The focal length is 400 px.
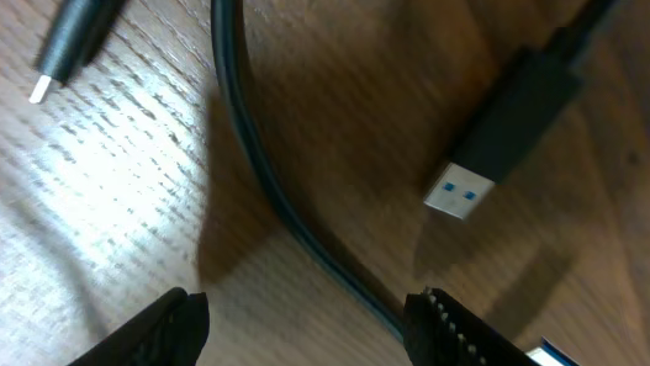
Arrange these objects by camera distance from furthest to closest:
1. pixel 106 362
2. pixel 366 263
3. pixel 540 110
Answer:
pixel 366 263 > pixel 540 110 > pixel 106 362

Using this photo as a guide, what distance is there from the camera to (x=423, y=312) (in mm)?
95

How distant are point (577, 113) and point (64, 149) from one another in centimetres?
11.8

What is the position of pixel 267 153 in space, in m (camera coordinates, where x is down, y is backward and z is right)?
(-0.007, -0.091, -0.013)

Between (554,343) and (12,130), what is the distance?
0.155 m

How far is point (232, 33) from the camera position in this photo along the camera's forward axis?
0.080 meters

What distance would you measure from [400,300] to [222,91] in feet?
0.238

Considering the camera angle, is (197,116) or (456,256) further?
(456,256)

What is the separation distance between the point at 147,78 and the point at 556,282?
0.118 meters

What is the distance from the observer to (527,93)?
0.084 metres

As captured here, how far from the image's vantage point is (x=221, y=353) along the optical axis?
4.47 inches

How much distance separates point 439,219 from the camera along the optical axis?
10.3 cm

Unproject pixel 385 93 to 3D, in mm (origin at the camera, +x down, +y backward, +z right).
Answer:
(-20, -89, 13)

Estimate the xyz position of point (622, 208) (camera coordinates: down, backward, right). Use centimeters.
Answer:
(0.7, -10.7, 7.7)

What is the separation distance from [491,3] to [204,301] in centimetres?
9.7

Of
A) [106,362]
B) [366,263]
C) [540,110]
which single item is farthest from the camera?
[366,263]

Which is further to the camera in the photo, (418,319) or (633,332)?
(633,332)

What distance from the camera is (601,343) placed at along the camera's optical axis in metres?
0.126

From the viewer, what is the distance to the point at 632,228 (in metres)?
0.110

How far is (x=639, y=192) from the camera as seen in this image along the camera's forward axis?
106 millimetres

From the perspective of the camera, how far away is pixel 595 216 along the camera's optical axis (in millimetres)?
107

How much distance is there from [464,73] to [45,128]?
3.65 inches
